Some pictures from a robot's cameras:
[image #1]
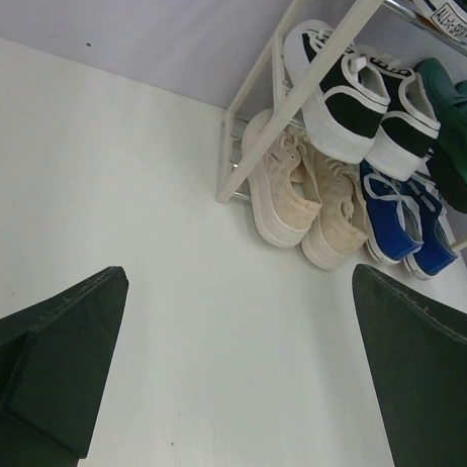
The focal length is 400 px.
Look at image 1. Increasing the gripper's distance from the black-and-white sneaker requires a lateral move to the left.
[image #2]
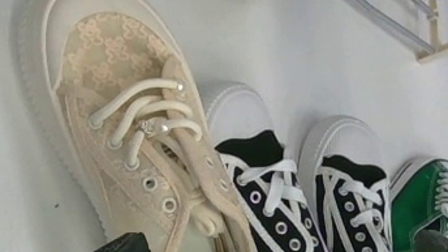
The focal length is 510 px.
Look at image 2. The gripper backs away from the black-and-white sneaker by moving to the left.
